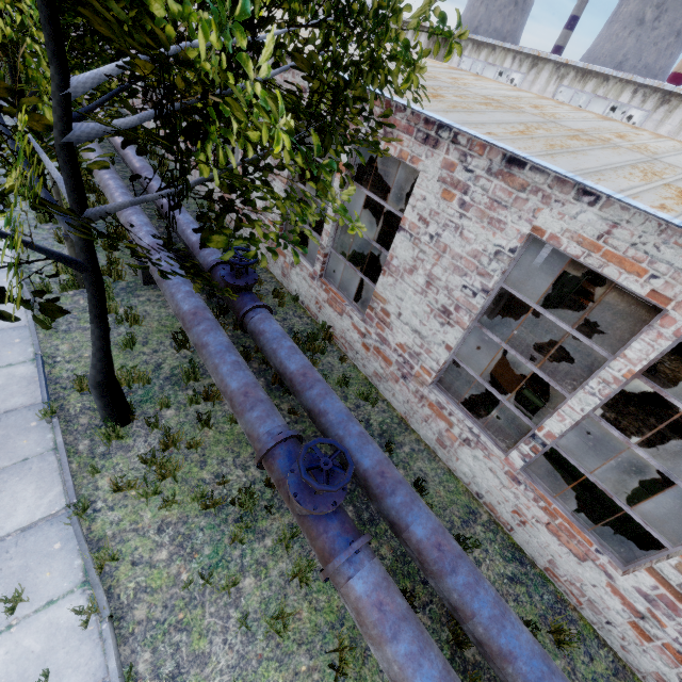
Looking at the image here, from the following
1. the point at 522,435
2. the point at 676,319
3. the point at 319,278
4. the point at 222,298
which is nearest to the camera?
the point at 676,319

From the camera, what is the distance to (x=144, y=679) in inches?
143

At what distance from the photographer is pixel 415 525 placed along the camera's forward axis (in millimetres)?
4328

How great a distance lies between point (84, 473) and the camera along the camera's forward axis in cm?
492

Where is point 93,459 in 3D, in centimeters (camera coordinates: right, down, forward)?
(-369, 177, 508)

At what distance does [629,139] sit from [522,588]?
801 cm

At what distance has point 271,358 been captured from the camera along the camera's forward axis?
6059 mm

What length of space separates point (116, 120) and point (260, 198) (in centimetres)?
130

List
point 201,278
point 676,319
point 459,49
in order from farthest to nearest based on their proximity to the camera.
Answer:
1. point 676,319
2. point 201,278
3. point 459,49

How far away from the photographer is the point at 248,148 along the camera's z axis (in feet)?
8.27

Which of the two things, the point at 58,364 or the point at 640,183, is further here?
the point at 58,364

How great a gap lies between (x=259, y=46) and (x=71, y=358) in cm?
615

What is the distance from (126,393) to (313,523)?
4.15 metres

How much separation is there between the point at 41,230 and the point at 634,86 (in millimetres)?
28354

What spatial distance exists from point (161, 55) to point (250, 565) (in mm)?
5478

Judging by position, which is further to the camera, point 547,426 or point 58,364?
point 58,364

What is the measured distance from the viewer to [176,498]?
4992 millimetres

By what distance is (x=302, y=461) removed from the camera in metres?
3.78

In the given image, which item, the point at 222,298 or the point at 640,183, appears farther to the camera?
the point at 222,298

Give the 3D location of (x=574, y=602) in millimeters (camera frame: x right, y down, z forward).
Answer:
(3636, 4067, 5301)

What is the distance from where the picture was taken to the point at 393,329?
22.3 ft

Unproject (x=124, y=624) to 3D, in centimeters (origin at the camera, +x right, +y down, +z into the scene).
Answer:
(-248, 324, 389)

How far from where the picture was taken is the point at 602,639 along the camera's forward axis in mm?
5070
